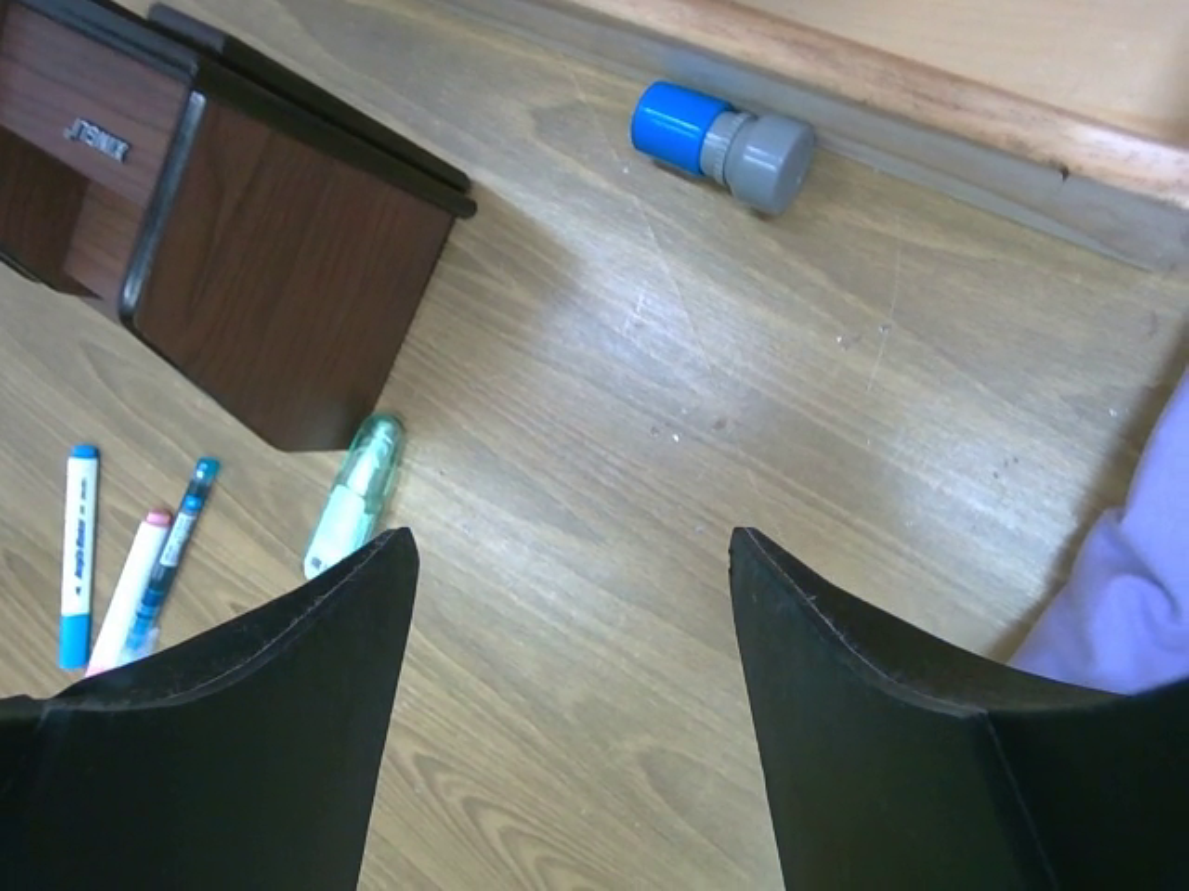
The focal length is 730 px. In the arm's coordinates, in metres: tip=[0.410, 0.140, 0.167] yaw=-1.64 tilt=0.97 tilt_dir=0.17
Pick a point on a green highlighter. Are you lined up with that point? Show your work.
Green highlighter: pixel (365, 481)
Going straight down, the gripper lands at: (707, 516)
Gap right in the picture ≈ -0.154 m
Gap up in the picture ≈ 0.016 m
Picture right, in the arm's axes = (cos(yaw), sin(yaw)) = (cos(-1.64), sin(-1.64)) = (-0.069, -0.998)
Picture up, in the arm's axes = (-sin(yaw), cos(yaw)) = (0.998, -0.069)
Move = gap right × picture right + gap up × picture up = -0.154 × (-0.069, -0.998) + 0.016 × (0.998, -0.069) = (0.027, 0.153) m
Goal = tip + move = (0.410, 0.140) + (0.027, 0.153) = (0.437, 0.293) m
Length of the move = √(0.027² + 0.153²) = 0.155 m
Lined up (within 0.02 m)? 0.155 ≥ 0.02, so no
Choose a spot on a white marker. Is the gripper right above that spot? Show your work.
White marker: pixel (84, 455)
Going straight down, the gripper lands at: (707, 516)
Gap right in the picture ≈ -0.344 m
Gap up in the picture ≈ 0.033 m
Picture right, in the arm's axes = (cos(yaw), sin(yaw)) = (cos(-1.64), sin(-1.64)) = (-0.069, -0.998)
Picture up, in the arm's axes = (-sin(yaw), cos(yaw)) = (0.998, -0.069)
Move = gap right × picture right + gap up × picture up = -0.344 × (-0.069, -0.998) + 0.033 × (0.998, -0.069) = (0.057, 0.341) m
Goal = tip + move = (0.410, 0.140) + (0.057, 0.341) = (0.467, 0.481) m
Length of the move = √(0.057² + 0.341²) = 0.346 m
Lined up (within 0.02 m)? 0.346 ≥ 0.02, so no
